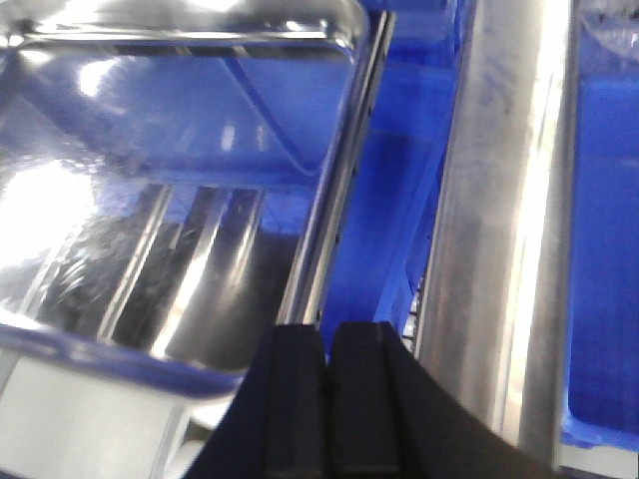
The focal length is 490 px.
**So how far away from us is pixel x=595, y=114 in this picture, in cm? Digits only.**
72.3

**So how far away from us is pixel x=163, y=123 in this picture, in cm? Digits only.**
29.4

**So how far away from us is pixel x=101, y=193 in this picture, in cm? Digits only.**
27.8

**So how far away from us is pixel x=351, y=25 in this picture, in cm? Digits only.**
26.4

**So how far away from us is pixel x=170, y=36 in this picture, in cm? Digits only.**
29.7

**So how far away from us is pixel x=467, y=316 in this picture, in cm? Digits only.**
20.8

